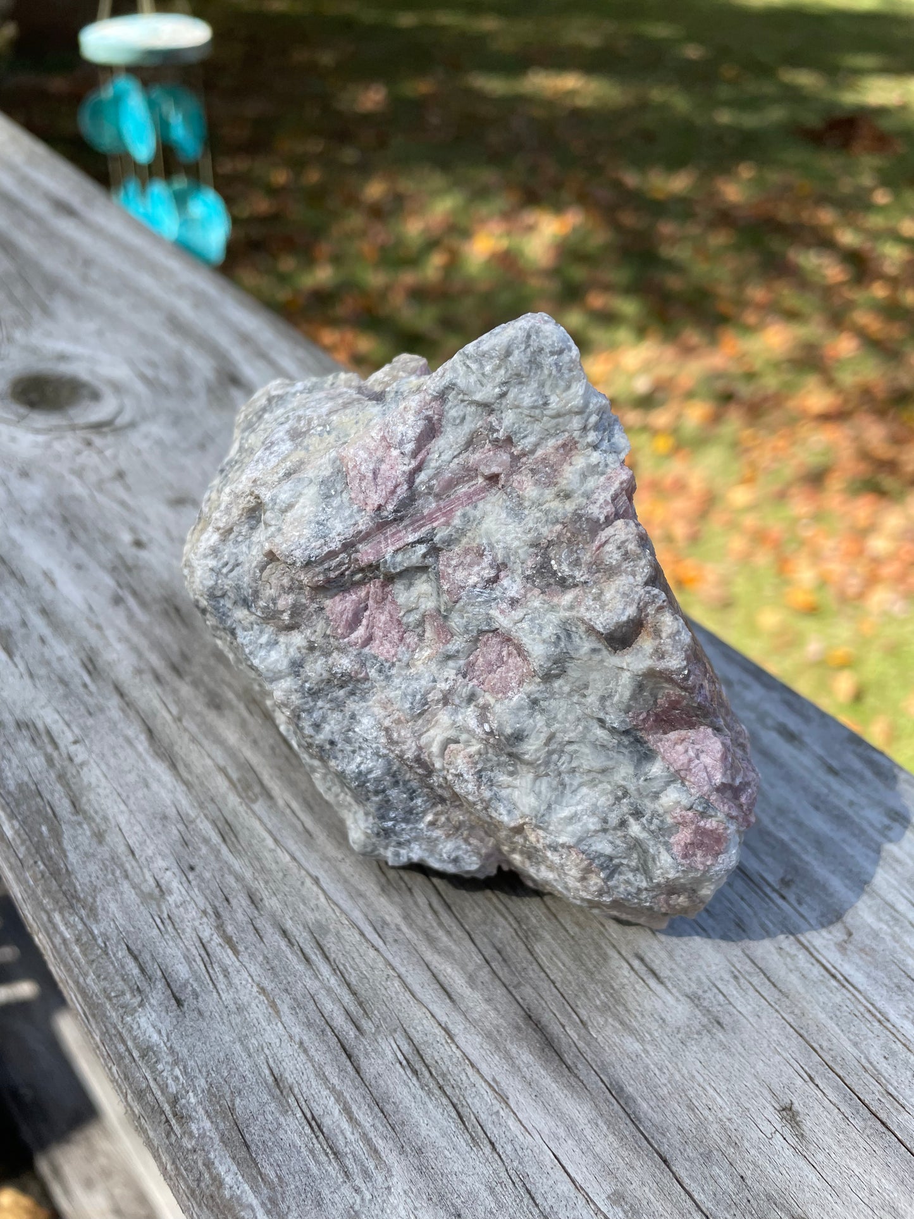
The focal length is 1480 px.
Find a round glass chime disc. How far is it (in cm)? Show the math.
Position in the image: (145, 40)
Endpoints: (80, 43), (211, 37)
Apparent span = sqrt((211 - 80)^2 + (43 - 37)^2) = 131 px
Real span ≈ 9.0 cm
Depth = focal length * real span / apparent span = 1480 * 9.0 / 131 = 101.7 cm
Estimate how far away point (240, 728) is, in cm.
69.6
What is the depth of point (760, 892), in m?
0.67
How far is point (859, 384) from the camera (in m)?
1.39
